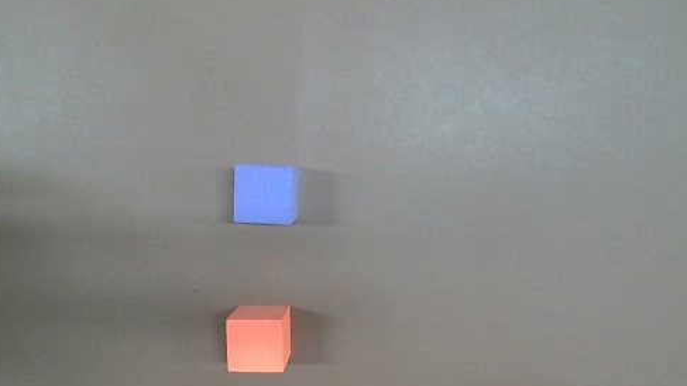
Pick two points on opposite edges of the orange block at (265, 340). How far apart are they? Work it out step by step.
True size ≈ 7.1 cm
Edges: (226, 340), (291, 340)
Apparent size = 291 − 226 = 65 px
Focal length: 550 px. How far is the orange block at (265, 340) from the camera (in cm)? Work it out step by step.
Distance from the camera = focal length × true size ÷ apparent size = 550 × 7.1 ÷ 65 = 60.1 cm
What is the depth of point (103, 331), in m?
0.660
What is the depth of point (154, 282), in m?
0.648
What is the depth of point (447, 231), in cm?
62.5
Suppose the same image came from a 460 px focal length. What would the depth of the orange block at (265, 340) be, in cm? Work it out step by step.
Distance from the camera = focal length × true size ÷ apparent size = 460 × 7.1 ÷ 65 = 50.2 cm
